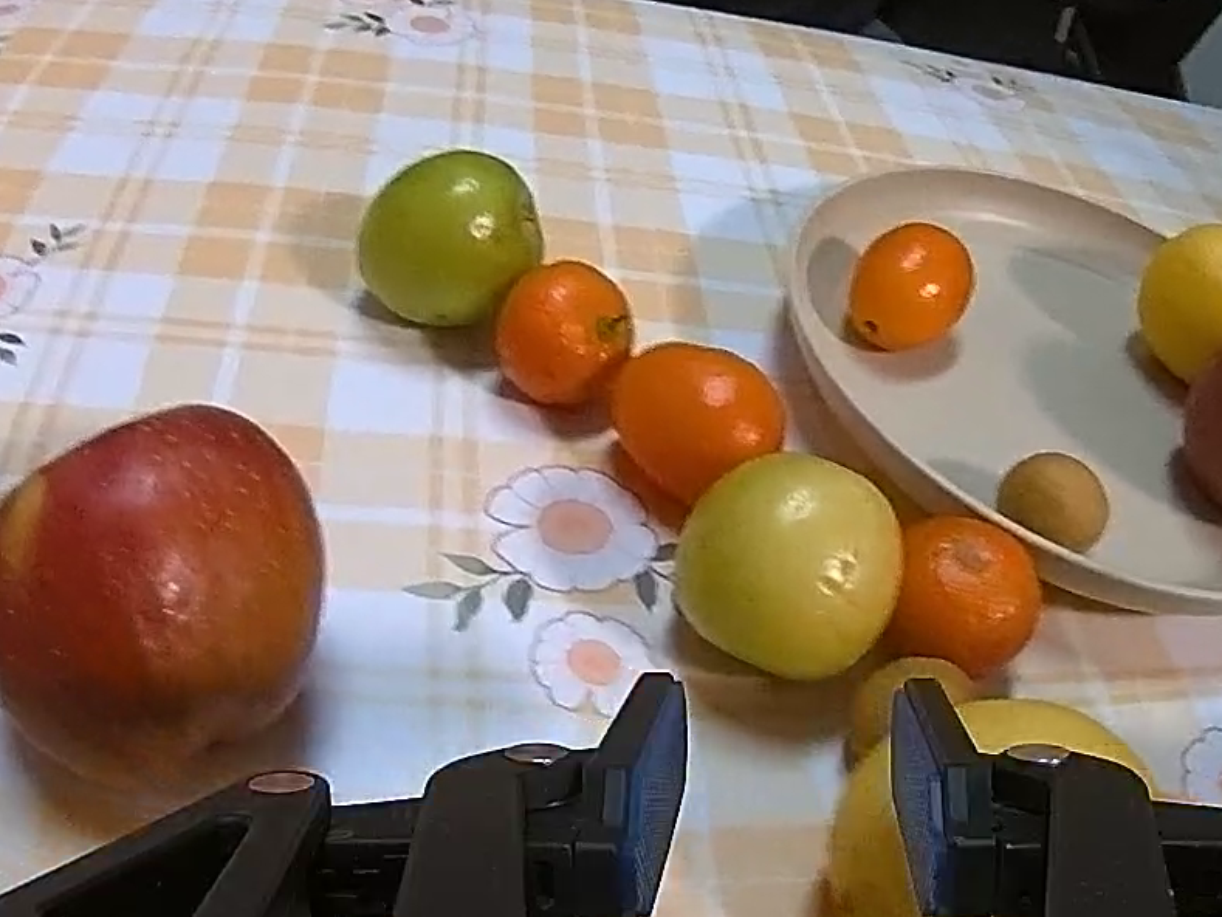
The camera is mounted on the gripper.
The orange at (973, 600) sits 241 millimeters from the camera.
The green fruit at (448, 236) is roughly 48 millimeters across.
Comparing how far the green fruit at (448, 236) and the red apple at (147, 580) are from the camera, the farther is the green fruit.
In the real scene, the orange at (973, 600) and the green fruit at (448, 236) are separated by 151 millimeters, point to point.
